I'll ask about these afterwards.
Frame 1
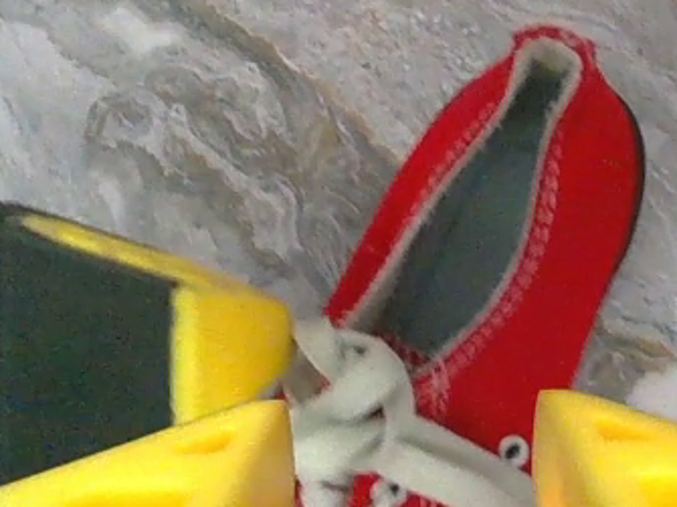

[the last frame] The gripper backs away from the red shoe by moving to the left.
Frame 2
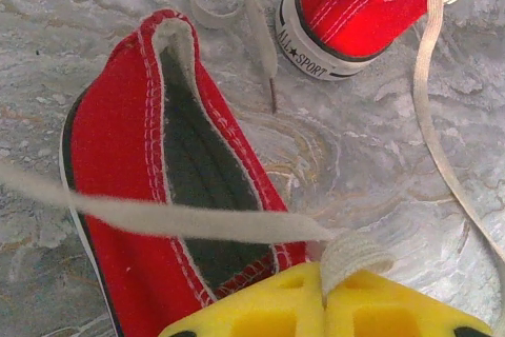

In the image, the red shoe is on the right.
